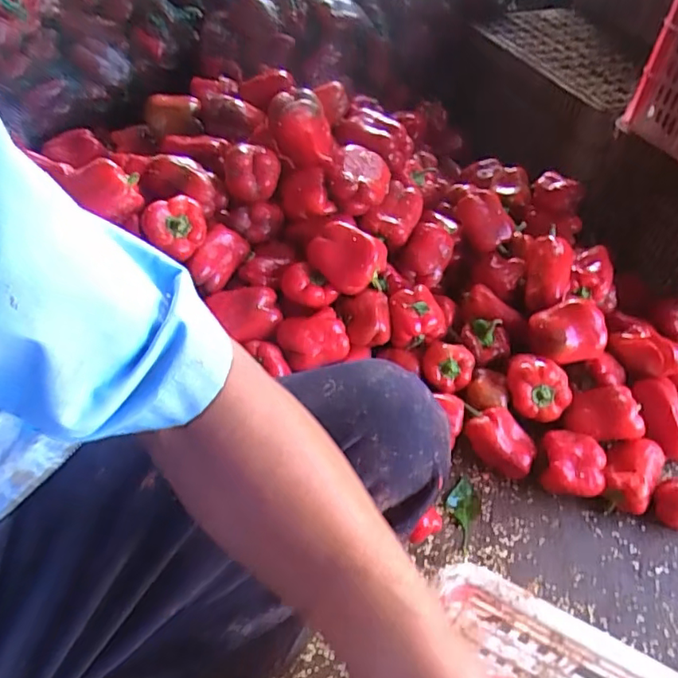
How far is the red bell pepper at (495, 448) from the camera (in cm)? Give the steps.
Edges: (477, 414), (526, 476)
True span ≈ 11.7 cm
Span in the image = √((526 − 477)² + (476 − 414)²) = 79 px
Focal length ≈ 560 px
Depth = focal length × true span ÷ span in the image = 560 × 11.7 ÷ 79 = 82.9 cm
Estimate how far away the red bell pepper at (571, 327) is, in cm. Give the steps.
Edges: (526, 331), (607, 331)
True span ≈ 12.9 cm
Span in the image = 607 − 526 = 81 px
Depth = focal length × true span ÷ span in the image = 560 × 12.9 ÷ 81 = 89.2 cm
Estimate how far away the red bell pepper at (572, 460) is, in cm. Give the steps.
Edges: (572, 431), (572, 497)
True span ≈ 9.4 cm
Span in the image = 497 − 431 = 66 px
Depth = focal length × true span ÷ span in the image = 560 × 9.4 ÷ 66 = 79.8 cm
